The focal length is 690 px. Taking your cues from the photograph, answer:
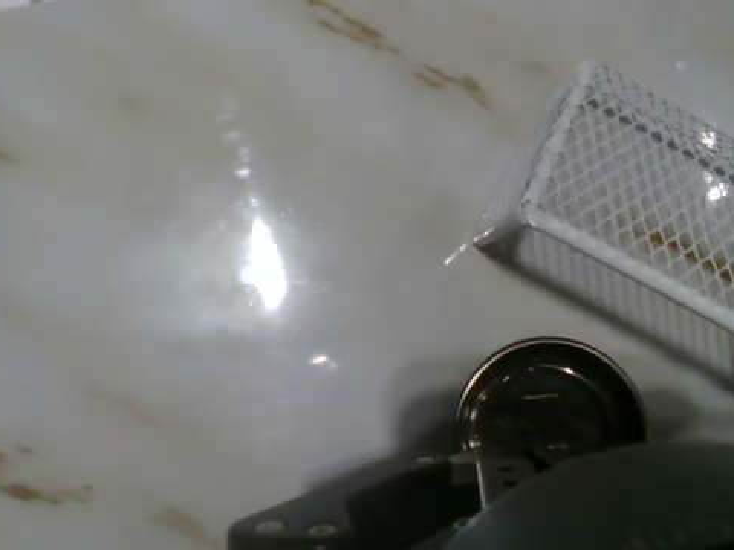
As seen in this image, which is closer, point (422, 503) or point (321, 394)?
point (422, 503)

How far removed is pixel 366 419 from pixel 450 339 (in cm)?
3.7

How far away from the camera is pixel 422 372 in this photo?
0.222 metres

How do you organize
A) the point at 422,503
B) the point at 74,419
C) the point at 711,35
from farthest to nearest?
the point at 711,35 → the point at 74,419 → the point at 422,503

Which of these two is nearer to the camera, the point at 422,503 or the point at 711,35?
the point at 422,503

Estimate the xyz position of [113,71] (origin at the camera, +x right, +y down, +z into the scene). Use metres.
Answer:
(-0.081, -0.066, 0.226)

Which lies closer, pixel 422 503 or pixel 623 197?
pixel 422 503

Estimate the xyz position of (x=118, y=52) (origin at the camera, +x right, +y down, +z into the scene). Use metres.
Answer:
(-0.080, -0.072, 0.227)

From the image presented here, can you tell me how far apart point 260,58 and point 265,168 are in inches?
1.45

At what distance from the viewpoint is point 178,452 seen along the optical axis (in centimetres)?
21.5

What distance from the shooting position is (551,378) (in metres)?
0.210

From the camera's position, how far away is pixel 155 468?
214 millimetres

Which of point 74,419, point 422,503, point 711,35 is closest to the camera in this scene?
point 422,503

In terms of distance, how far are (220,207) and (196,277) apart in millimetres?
24

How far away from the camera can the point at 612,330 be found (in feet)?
0.742

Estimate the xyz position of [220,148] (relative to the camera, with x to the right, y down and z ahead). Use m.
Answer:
(-0.047, -0.041, 0.225)

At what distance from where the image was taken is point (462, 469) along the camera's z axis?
13.5cm

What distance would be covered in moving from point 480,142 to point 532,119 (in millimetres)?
20

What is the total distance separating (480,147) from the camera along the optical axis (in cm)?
23.0

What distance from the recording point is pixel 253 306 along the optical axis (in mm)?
221

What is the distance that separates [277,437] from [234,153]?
92mm

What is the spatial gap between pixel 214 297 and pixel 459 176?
0.291ft

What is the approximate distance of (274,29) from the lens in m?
0.230
